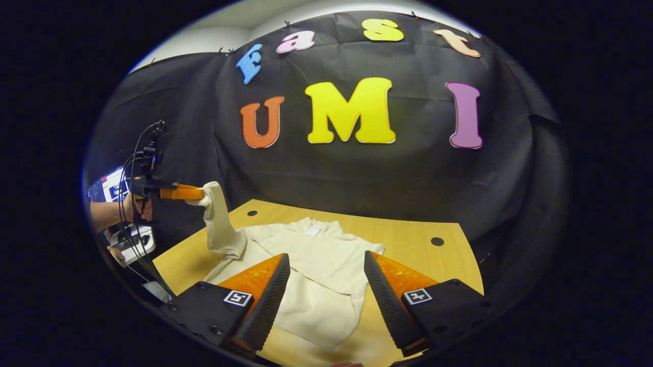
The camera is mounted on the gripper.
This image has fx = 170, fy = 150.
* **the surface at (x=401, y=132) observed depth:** 50.2 centimetres.
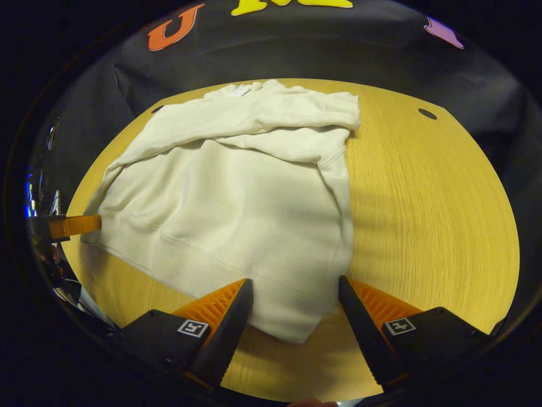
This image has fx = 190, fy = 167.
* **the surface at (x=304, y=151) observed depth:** 19.7 centimetres.
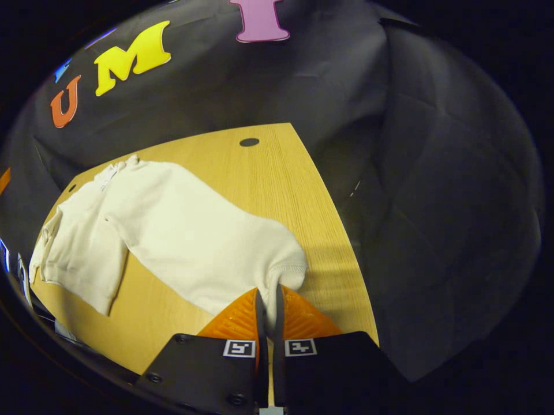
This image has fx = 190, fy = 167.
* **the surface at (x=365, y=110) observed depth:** 50.4 centimetres.
